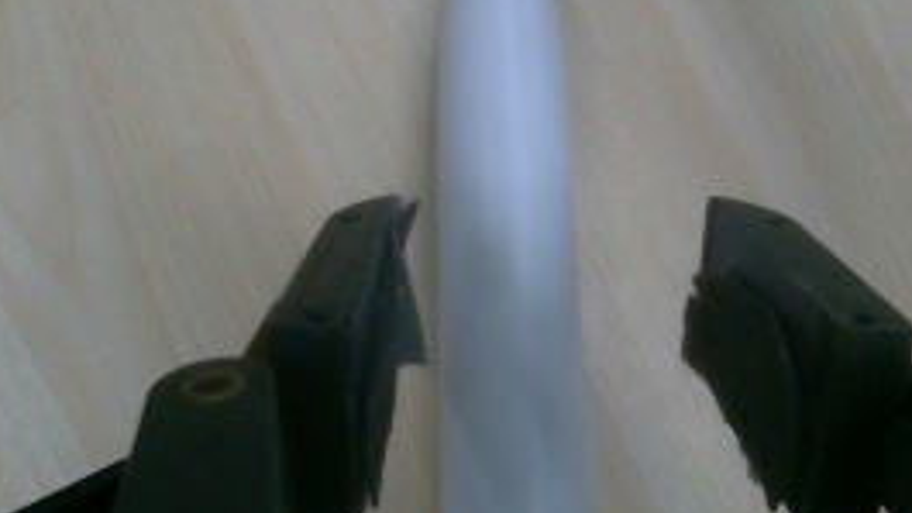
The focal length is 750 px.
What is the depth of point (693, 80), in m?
0.158
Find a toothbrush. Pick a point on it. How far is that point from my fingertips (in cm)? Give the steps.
Where the fingertips would meet: pixel (542, 260), depth ≈ 11.2 cm
Toothbrush: pixel (514, 404), depth ≈ 12.9 cm
Ahead = object depth - fingertip depth = 12.9 - 11.2 = 1.7 cm
Right of the fingertips ≈ -0.3 cm
Down from the fingertips ≈ 2.6 cm
Straight-line distance = √(ahead² + right² + down²) = √(1.7² + (-0.3)² + 2.6²) = 3.1 cm
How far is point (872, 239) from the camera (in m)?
0.159
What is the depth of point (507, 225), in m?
0.133
